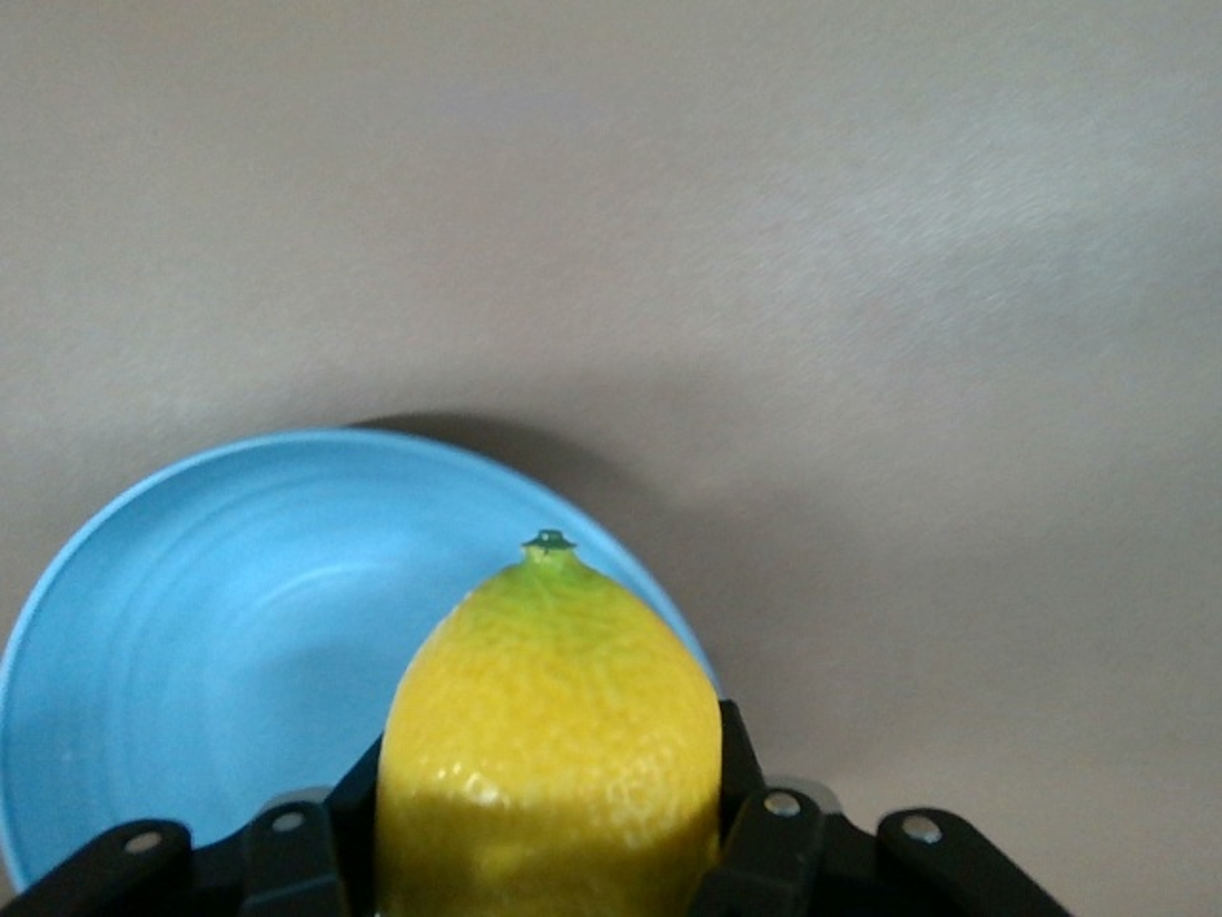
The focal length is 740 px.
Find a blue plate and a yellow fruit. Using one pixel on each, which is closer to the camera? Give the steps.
Blue plate: pixel (210, 650), depth ≈ 20.3 cm
Yellow fruit: pixel (548, 768), depth ≈ 10.2 cm
Depths: 10.2 < 20.3
Answer: yellow fruit
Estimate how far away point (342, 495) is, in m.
0.189
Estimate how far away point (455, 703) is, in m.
0.110
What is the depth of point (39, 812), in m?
0.200
